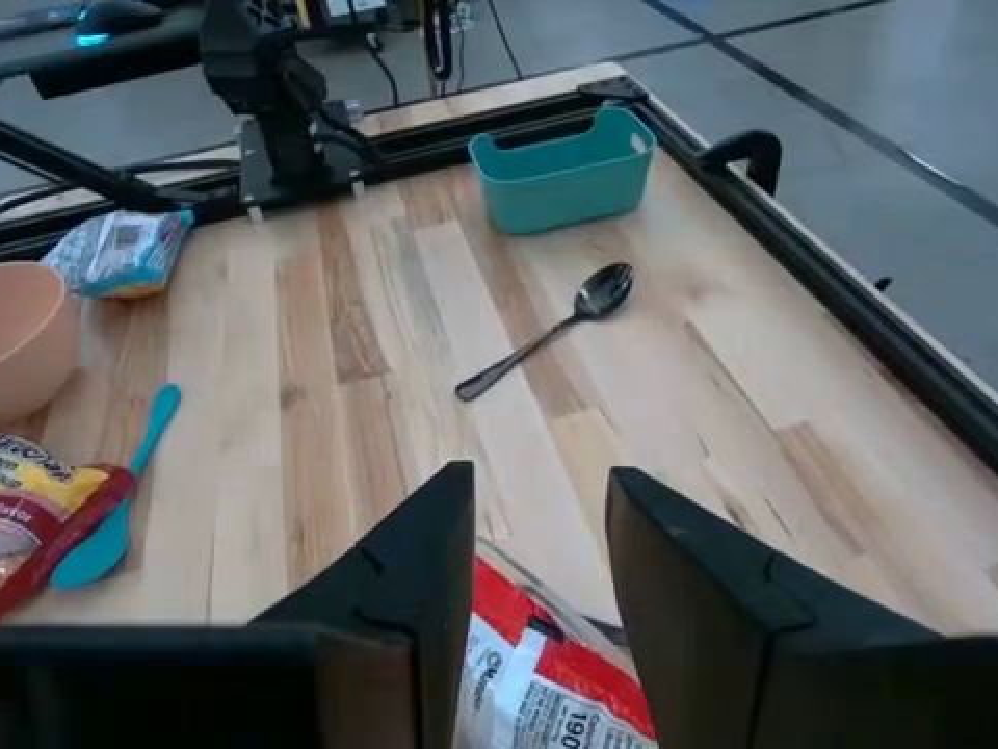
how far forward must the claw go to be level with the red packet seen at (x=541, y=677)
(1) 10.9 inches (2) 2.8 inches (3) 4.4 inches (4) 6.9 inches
(2)
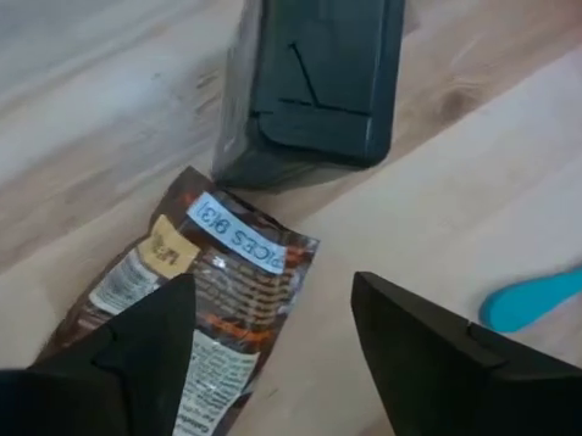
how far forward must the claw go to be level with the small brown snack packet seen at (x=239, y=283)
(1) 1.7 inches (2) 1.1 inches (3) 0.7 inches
(3)
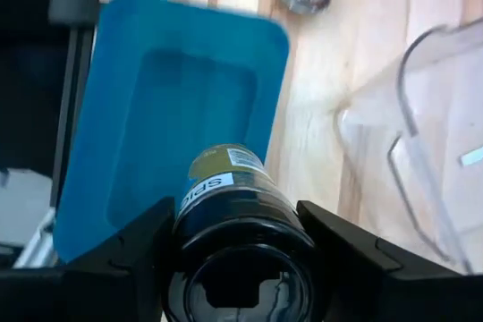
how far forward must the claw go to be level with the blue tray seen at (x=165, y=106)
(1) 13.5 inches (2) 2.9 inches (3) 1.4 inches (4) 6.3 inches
(4)
